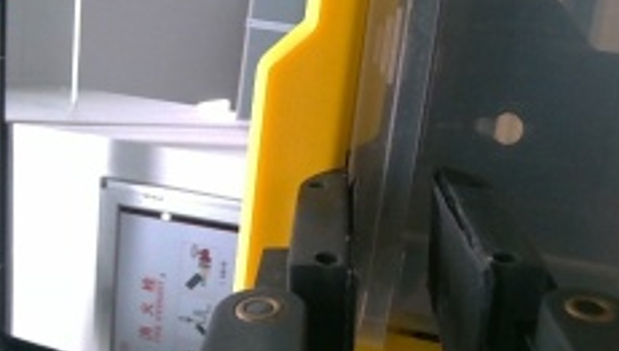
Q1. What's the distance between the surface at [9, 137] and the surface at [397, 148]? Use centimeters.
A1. 162.2 centimeters

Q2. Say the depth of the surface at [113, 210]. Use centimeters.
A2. 147.0 centimeters

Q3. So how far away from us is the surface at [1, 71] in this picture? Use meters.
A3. 1.458 meters

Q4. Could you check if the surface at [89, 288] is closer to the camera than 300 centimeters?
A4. Yes

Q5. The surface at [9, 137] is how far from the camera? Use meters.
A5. 1.510 meters

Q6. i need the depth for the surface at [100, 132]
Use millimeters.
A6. 1494 millimeters

